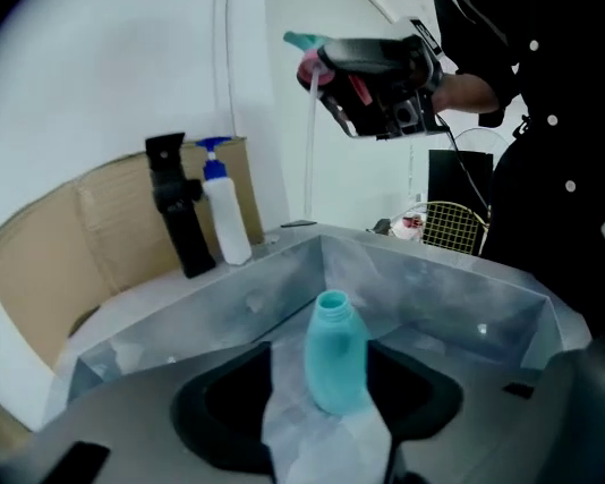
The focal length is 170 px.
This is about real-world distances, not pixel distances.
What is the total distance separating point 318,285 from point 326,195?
0.447 meters

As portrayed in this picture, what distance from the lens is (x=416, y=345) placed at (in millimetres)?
199

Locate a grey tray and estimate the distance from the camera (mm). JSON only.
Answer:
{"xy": [442, 287], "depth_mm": 176}

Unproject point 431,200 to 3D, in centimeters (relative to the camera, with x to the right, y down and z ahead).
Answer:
(83.4, -29.4, 94.2)

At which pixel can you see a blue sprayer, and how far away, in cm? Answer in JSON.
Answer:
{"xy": [222, 214], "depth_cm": 21.2}

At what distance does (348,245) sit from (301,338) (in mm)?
174

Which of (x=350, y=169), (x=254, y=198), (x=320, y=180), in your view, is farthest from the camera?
(x=350, y=169)

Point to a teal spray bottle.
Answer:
(335, 355)

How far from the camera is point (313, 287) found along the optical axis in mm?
333

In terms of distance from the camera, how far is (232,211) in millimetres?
222

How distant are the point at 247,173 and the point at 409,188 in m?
1.244

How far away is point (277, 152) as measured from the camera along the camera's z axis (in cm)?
38.2

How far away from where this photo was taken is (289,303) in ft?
0.983

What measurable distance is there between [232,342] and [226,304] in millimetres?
72

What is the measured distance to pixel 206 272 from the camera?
23.3cm

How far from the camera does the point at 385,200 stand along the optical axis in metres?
1.026

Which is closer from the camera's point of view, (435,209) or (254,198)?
(254,198)

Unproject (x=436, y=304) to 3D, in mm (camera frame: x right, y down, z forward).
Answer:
(185, 84, 187)

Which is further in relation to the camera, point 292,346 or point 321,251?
point 321,251

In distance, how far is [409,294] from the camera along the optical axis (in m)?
0.216
